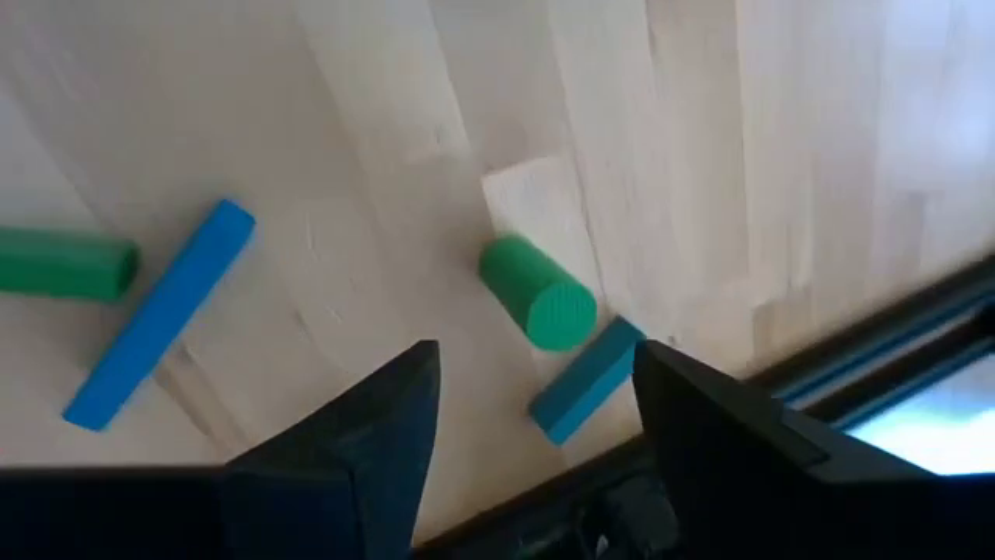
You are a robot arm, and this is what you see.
**Question:** With the short blue block located at column 588, row 378 as the destination, does the blue bar located at column 156, row 336 travel closer to the camera or farther from the camera?
**Answer:** farther

**Question:** Does the short blue block located at column 588, row 378 measure more than 10 mm in width? True or false?
**Answer:** true

**Question:** Holding the camera still, in which sideways direction must the green bar located at column 64, row 260 be moved to be centred in the image?
**Answer:** right

